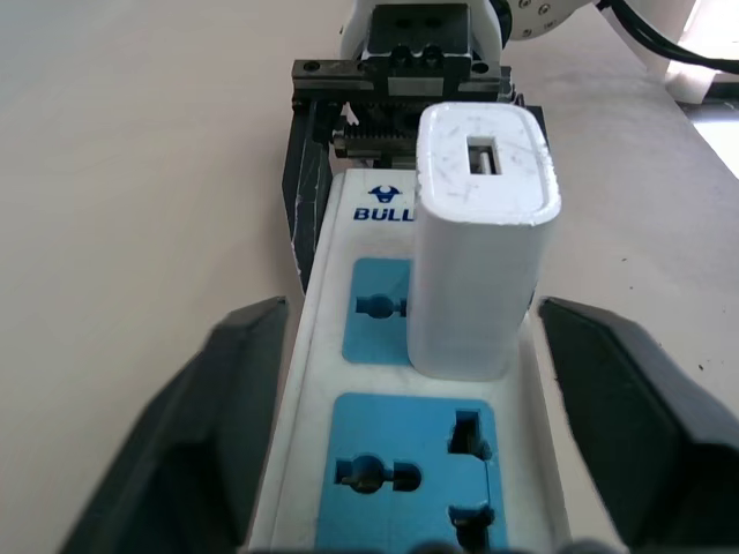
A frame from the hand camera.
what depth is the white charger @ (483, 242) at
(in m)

around 0.073 m

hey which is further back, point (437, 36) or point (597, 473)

point (437, 36)

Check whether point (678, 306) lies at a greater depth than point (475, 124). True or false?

true

